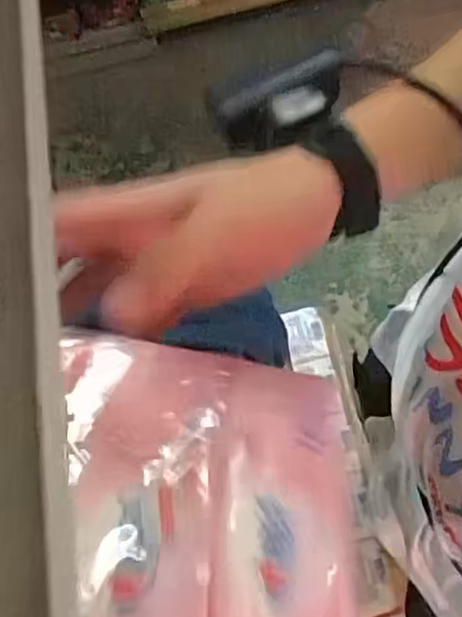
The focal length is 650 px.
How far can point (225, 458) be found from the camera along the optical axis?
0.283 metres

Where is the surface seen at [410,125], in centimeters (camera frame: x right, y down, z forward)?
(9.7, -9.8, 33.1)

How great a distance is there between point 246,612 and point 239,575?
12 mm

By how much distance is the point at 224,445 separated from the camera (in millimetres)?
285

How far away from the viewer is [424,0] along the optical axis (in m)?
1.725

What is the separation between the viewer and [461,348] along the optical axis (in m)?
0.343

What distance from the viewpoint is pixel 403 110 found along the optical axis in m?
0.324

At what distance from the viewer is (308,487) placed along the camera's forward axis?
291 mm

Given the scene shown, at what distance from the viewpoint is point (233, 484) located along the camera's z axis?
27.9 centimetres

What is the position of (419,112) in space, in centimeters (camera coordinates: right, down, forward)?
(10.1, -10.4, 32.7)

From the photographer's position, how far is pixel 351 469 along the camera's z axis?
1.049m

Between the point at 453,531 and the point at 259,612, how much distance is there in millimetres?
184

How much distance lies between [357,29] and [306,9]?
0.169 metres

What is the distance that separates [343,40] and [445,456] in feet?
5.649

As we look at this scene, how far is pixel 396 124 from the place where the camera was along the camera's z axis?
330 mm

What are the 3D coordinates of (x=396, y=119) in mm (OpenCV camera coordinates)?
(88, -100, 327)
